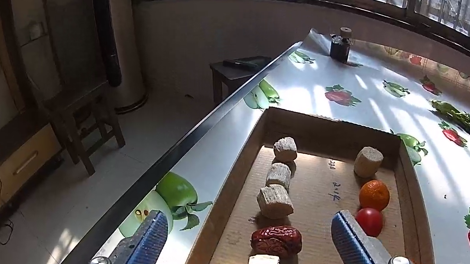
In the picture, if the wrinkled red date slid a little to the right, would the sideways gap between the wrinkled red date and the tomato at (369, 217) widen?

no

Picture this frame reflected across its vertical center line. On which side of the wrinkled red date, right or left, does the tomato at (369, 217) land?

left

